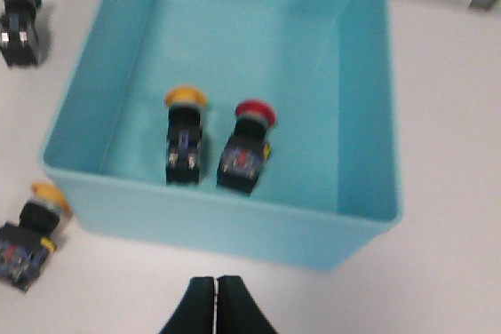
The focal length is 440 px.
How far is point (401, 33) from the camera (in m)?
0.525
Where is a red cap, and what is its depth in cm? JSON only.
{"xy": [250, 106], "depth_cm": 41.1}
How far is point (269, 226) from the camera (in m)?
0.309
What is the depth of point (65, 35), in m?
0.477
